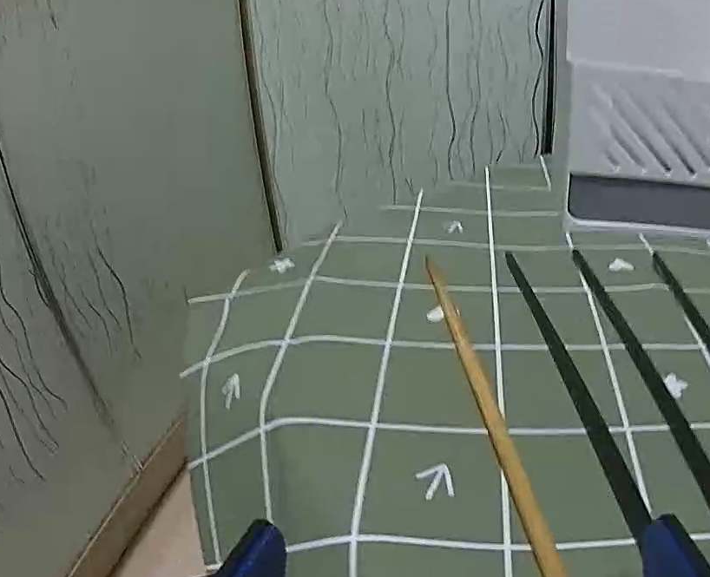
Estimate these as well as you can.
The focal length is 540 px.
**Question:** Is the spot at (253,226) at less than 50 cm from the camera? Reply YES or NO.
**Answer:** NO.

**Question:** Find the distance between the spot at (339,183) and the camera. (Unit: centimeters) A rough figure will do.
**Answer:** 85 cm.

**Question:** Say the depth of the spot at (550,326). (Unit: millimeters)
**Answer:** 234 mm.

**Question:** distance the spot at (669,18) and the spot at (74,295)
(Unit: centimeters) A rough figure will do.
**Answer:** 62 cm.

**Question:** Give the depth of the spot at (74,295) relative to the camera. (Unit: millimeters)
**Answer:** 565 mm.

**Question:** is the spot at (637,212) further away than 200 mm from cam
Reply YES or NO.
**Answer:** YES.

